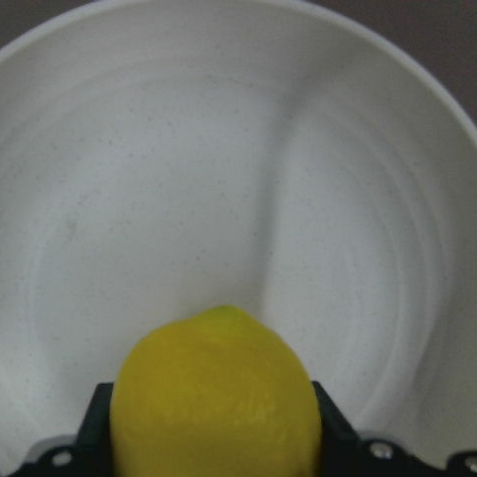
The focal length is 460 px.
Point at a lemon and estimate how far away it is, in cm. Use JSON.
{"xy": [214, 399], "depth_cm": 11.8}
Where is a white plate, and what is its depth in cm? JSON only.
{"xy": [152, 163], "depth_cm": 15.3}
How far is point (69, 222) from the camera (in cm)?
15.7
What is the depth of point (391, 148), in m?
0.14
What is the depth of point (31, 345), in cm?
16.4
